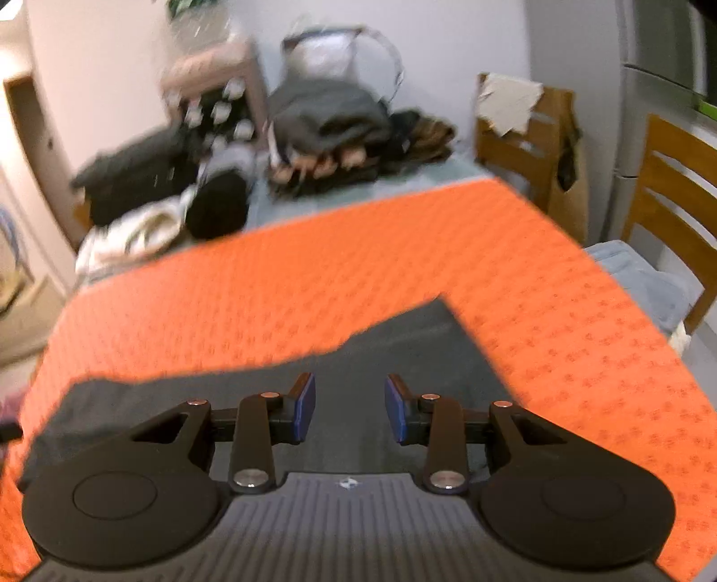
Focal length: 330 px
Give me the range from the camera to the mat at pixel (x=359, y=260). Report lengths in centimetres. About 38.8 centimetres.
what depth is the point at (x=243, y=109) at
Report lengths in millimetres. About 762 millimetres.
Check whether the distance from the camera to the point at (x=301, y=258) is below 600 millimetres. Yes.
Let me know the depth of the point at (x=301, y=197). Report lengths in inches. About 21.7 inches.
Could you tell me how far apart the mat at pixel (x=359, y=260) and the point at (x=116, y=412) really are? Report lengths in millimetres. About 314 millimetres.
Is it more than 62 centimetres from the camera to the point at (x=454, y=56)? Yes.
